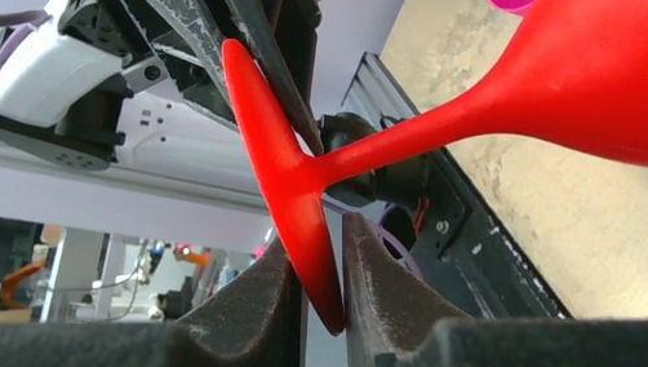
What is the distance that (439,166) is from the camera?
625 millimetres

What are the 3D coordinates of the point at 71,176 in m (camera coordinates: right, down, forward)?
(-0.415, -0.012, 0.925)

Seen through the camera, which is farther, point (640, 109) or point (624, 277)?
point (624, 277)

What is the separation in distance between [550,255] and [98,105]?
1.375 ft

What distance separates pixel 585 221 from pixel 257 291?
0.413 m

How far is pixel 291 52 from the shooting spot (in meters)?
0.195

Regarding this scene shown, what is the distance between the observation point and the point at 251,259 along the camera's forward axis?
1.314 meters

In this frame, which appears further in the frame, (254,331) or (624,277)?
(624,277)

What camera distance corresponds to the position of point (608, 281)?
0.412 meters

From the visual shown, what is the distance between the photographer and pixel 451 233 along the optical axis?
0.584m

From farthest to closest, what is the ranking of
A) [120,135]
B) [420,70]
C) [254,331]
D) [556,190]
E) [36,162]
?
[36,162]
[420,70]
[120,135]
[556,190]
[254,331]

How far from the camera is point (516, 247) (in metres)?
0.504

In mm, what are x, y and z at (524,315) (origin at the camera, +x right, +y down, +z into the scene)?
(170, 112, 476)

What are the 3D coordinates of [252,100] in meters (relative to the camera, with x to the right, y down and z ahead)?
(-0.016, -0.019, 0.127)

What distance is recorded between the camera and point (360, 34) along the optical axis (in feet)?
2.791

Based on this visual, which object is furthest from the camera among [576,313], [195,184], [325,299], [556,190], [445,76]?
[195,184]

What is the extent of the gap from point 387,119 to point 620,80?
1.955 ft

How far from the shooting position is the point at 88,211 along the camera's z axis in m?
1.041

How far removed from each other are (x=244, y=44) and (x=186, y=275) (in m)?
1.759

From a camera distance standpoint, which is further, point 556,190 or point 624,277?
point 556,190

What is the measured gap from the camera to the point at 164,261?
5.581 ft

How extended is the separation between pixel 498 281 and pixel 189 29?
43.0 centimetres

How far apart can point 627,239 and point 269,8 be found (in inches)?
13.48
